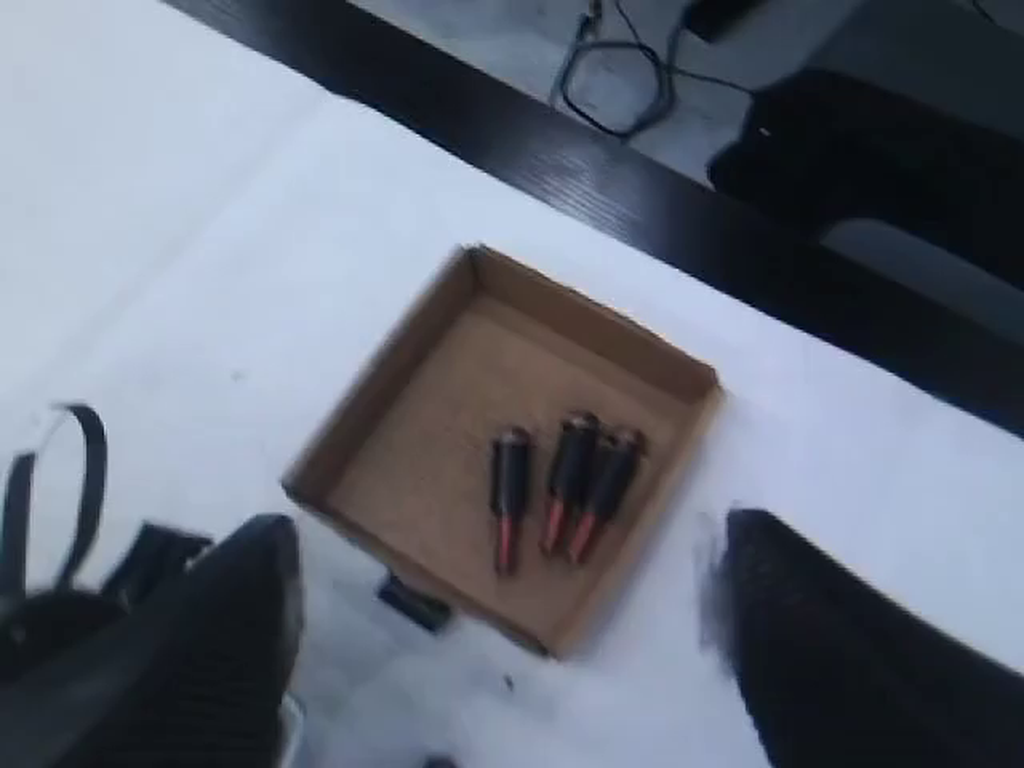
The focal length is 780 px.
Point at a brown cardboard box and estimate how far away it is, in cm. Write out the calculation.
Pixel: (400, 423)
Edges: (422, 587), (595, 301)
Span in the image = √((595 − 422)² + (587 − 301)²) = 334 px
True span ≈ 15.8 cm
Depth = focal length × true span ÷ span in the image = 780 × 15.8 ÷ 334 = 36.9 cm
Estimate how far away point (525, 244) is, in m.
0.447
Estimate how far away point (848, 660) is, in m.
0.082
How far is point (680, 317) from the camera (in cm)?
43.1
